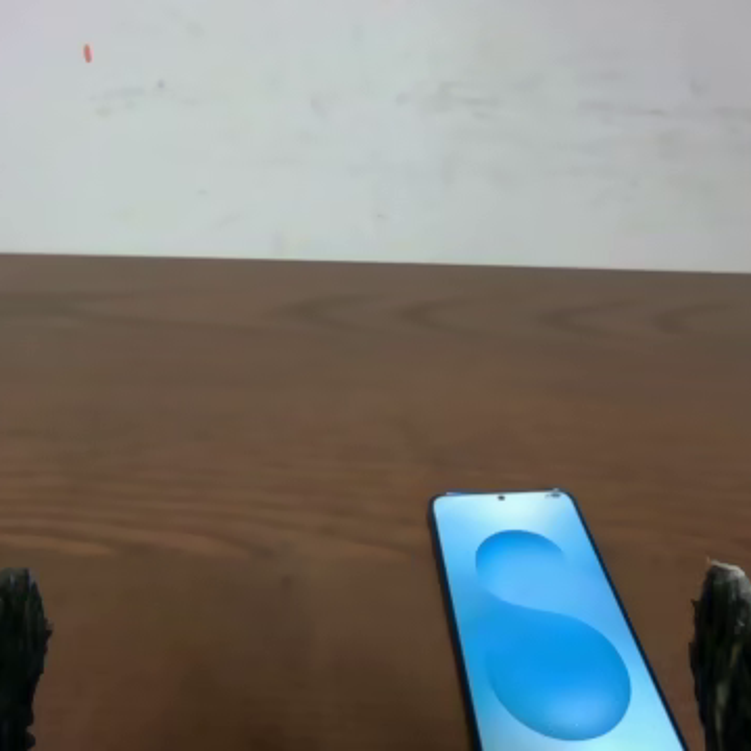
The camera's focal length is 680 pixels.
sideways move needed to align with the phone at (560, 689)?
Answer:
6.8 centimetres right
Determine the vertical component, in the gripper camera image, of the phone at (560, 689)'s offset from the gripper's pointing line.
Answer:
14.8 centimetres down
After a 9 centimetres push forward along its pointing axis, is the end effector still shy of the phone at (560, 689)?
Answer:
yes
